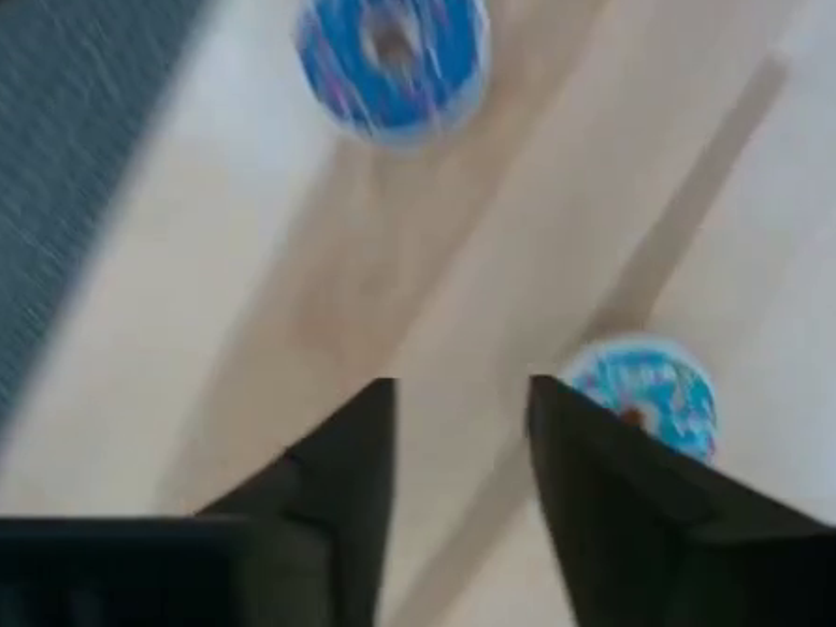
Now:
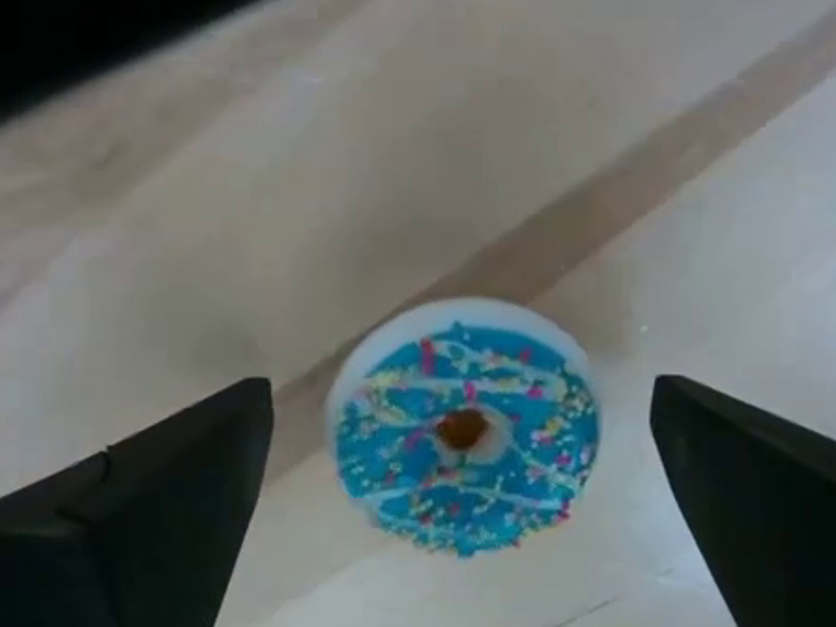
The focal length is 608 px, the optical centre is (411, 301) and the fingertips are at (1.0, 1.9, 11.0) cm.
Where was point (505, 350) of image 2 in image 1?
[632, 364]
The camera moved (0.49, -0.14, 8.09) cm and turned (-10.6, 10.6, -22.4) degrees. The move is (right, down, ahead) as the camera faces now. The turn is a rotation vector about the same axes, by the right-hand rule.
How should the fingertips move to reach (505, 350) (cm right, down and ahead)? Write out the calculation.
In image 1: (632, 364)
Lens distortion: too large to triangulate
Depth ≈ 9.9 cm
Right of the camera = (x - centre x) × depth / focal length = (505 - 411) × 9.9 / 608 = 1.5 cm
Down from the camera = (y - centre y) × depth / focal length = (350 - 301) × 9.9 / 608 = 0.8 cm
From the fingertips = (right, down, depth) - fingertips = (1.5, 0.8, 9.9) - (1.0, 1.9, 11.0) = (0.5, -1.1, -1.1) cm
Between the fingers? maybe
